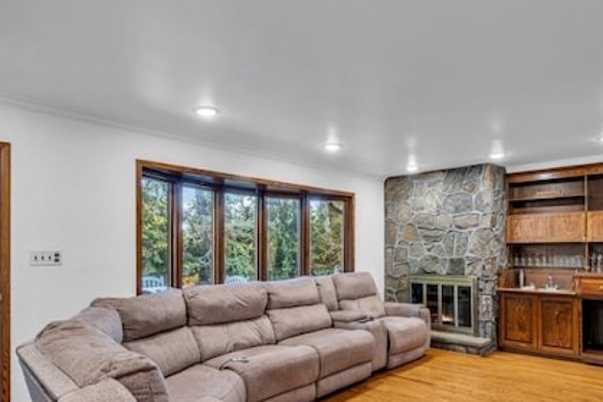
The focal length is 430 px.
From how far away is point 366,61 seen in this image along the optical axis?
253 centimetres

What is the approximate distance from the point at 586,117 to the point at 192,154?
137 inches

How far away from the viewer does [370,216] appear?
648 centimetres

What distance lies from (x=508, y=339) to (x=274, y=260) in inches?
125

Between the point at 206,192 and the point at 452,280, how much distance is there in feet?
11.2

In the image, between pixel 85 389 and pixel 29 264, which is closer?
pixel 85 389

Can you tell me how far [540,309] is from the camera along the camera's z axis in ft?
17.0

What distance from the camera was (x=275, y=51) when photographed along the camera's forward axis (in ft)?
7.90

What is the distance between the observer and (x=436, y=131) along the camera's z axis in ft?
13.3

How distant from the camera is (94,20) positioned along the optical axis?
6.89 feet

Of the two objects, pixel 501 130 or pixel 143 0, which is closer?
pixel 143 0

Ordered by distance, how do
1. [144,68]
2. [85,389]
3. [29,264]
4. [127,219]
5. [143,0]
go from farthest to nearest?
1. [127,219]
2. [29,264]
3. [144,68]
4. [143,0]
5. [85,389]

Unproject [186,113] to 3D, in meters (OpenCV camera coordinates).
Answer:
(-0.90, -0.68, 3.48)

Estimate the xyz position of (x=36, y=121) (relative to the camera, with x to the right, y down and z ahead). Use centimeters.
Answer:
(-197, -58, 331)

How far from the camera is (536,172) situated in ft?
18.4

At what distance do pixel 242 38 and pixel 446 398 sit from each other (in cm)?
334

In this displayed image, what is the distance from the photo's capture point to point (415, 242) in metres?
6.29

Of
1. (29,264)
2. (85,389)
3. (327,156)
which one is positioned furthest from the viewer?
(327,156)

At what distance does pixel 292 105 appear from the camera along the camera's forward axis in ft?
10.9

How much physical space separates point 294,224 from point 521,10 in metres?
3.95

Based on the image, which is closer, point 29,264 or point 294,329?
point 29,264

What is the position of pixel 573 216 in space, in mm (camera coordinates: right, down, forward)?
(3328, 204, 5251)

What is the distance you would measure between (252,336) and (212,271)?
3.41ft
